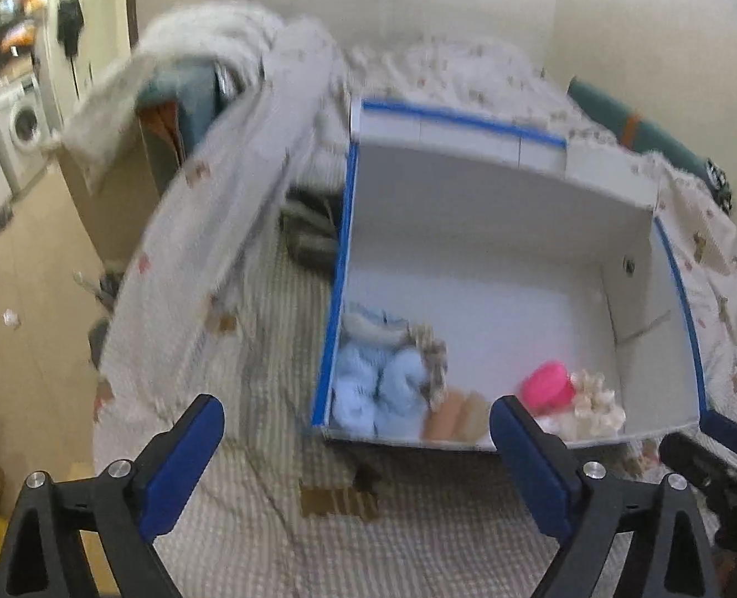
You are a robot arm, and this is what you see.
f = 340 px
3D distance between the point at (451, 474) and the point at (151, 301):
33 centimetres
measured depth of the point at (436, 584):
18 centimetres
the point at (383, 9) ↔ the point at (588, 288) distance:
158 centimetres
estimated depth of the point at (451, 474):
25 centimetres
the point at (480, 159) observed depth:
27 centimetres
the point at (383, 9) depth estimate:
117 centimetres
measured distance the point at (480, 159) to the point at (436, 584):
34 centimetres
